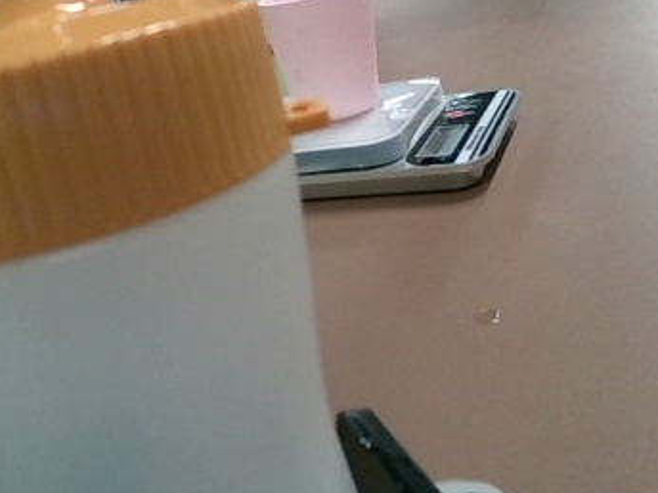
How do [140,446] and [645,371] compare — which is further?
[645,371]

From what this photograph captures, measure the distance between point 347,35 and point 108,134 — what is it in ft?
1.300

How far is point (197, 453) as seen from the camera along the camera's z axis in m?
0.096

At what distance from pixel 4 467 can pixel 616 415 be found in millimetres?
198

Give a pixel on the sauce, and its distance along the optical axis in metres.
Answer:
(127, 375), 0.089 metres

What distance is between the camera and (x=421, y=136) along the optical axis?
1.536 ft

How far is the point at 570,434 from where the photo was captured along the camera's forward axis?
238mm

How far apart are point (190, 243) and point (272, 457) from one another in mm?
35

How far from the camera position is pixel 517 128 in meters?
0.504

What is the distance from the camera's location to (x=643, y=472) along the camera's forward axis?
0.718 feet

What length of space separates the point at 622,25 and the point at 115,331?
2.381ft

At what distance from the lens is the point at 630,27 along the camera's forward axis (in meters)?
0.688

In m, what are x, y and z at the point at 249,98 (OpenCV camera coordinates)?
(-0.010, -0.019, 0.091)

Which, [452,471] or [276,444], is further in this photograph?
[452,471]

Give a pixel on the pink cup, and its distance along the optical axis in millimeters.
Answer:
(324, 44), 453 millimeters

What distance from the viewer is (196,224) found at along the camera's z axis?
3.43 inches

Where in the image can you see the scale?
(416, 136)

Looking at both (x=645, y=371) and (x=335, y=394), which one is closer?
(x=645, y=371)

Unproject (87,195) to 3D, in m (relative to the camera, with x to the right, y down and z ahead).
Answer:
(-0.027, -0.006, 0.080)

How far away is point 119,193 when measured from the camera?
0.081 metres
